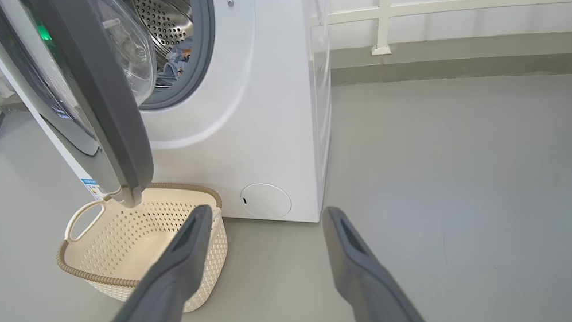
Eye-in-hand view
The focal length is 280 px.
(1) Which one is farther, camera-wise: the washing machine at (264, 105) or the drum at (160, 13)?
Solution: The drum
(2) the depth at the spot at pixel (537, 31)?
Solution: 0.979 meters
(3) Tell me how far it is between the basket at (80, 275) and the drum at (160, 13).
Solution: 0.566 meters
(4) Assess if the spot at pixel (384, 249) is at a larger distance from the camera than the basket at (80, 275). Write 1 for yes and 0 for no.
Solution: 1
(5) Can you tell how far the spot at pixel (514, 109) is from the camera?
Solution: 0.803 meters
